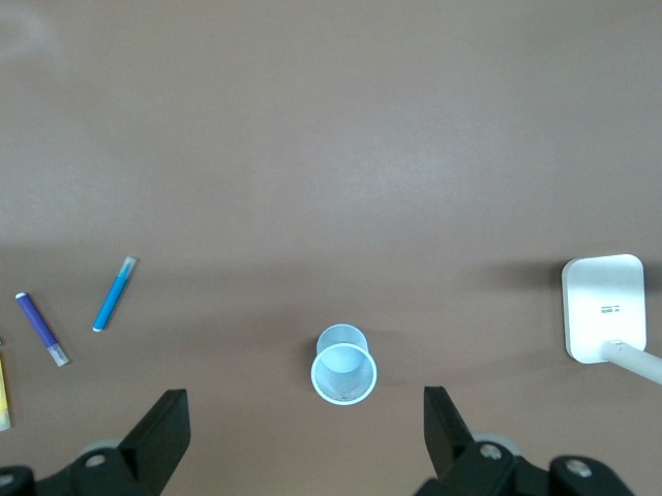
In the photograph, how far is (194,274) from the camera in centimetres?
63.6

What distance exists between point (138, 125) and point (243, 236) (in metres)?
0.235

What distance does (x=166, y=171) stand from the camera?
62.1 centimetres

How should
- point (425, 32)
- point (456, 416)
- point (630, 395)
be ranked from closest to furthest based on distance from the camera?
point (456, 416) < point (425, 32) < point (630, 395)

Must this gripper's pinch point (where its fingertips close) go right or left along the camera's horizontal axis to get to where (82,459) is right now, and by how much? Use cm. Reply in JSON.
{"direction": "left", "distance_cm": 5.5}

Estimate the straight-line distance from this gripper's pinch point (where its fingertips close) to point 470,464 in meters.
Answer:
0.078

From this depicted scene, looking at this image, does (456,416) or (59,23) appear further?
(59,23)

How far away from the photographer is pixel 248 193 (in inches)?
24.52

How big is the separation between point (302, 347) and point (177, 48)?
503 millimetres

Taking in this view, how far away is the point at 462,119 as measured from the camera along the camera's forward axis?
60.9cm

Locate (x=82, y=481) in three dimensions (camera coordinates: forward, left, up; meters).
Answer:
(0.096, 0.061, -0.056)

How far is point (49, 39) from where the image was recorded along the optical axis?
605 mm

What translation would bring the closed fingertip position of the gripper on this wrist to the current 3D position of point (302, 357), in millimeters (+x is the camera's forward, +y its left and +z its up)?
(482, 39, -114)

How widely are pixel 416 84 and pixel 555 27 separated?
0.736ft

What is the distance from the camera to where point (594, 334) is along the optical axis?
617mm

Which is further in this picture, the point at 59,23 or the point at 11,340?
the point at 11,340

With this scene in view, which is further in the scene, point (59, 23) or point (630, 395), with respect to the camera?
point (630, 395)

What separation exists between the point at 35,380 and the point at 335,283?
52.2 centimetres

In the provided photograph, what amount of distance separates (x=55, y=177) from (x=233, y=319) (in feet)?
1.176

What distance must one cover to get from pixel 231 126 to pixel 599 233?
59.7 cm

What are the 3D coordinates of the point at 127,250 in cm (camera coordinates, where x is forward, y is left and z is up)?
(63.3, 32.7, -0.1)

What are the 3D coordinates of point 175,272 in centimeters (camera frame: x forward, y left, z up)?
(63.6, 25.2, -3.6)

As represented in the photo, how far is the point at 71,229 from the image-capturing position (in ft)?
2.072

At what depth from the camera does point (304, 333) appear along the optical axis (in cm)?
64.2

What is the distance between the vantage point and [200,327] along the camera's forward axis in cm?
64.3

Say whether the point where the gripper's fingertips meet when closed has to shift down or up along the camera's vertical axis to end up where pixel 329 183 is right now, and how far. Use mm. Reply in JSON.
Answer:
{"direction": "up", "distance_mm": 162}

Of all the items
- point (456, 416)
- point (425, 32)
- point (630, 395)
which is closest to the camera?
point (456, 416)
